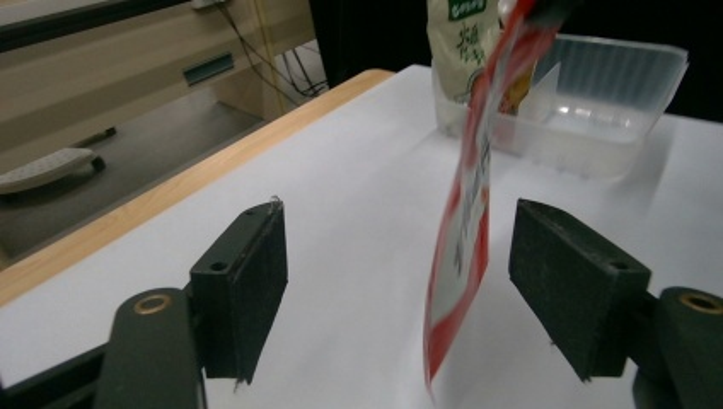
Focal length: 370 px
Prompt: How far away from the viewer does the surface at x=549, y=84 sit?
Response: 18.0 inches.

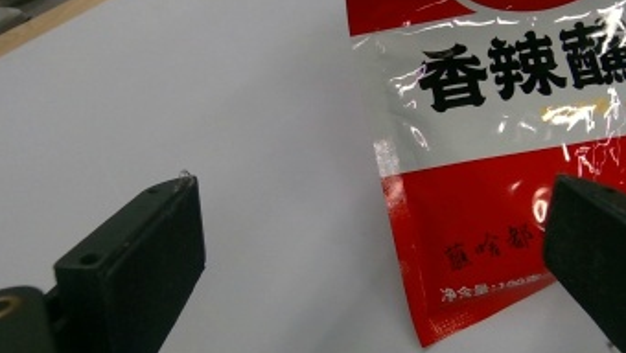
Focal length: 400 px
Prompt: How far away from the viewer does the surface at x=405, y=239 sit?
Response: 6.1 inches.

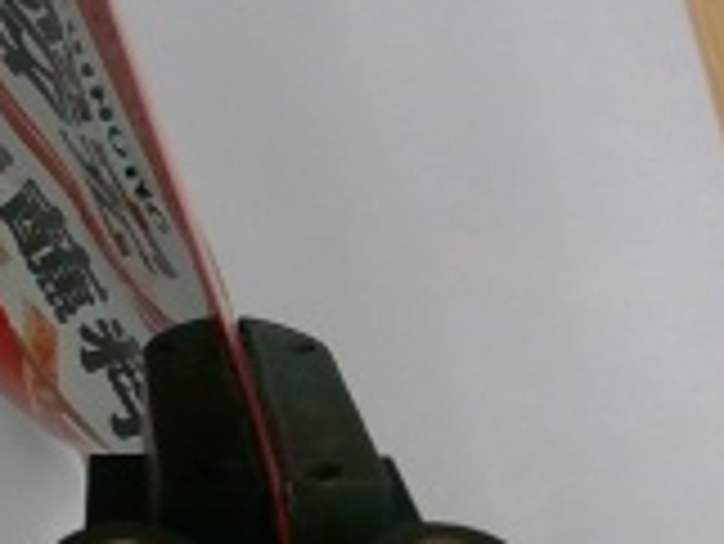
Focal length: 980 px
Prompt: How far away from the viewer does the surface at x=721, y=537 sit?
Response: 15.7 inches.

